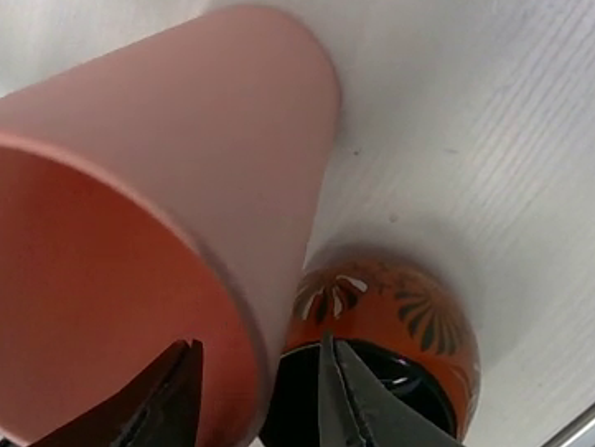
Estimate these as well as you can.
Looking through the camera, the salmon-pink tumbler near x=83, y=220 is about 15.6 cm away.
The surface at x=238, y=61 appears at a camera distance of 15.9 cm.
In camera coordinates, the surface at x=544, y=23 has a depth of 19.4 cm.
